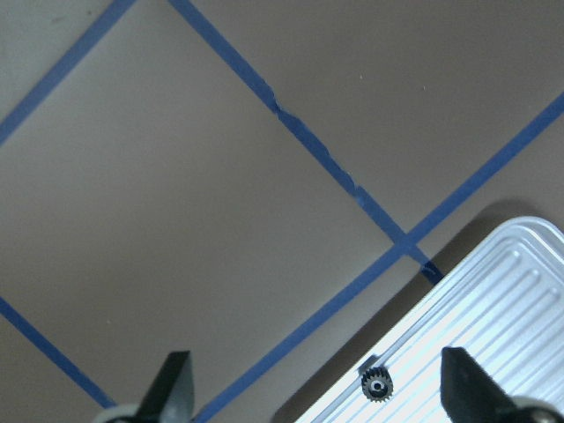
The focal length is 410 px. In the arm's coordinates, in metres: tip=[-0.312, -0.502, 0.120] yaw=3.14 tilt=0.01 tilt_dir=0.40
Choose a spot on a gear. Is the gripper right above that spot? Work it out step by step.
Gear: at (376, 383)
Where the gripper would land: (302, 273)
Offset right in the image ~ 0.050 m
Offset up in the image ~ -0.080 m
Image right, in the arm's axes = (cos(yaw), sin(yaw)) = (cos(3.14), sin(3.14)) = (-1.000, 0.002)
Image up, in the arm's axes = (-sin(yaw), cos(yaw)) = (-0.002, -1.000)
Move = offset right * image right + offset up * image up = 0.050 * (-1.000, 0.002) + (-0.080) * (-0.002, -1.000) = (-0.050, 0.080) m
Goal = tip + move = (-0.312, -0.502) + (-0.050, 0.080) = (-0.362, -0.422) m
Distance to move = sqrt((-0.050)**2 + 0.080**2) = 0.094 m
Lined up (within 0.02 m)? 0.094 >= 0.02, so no
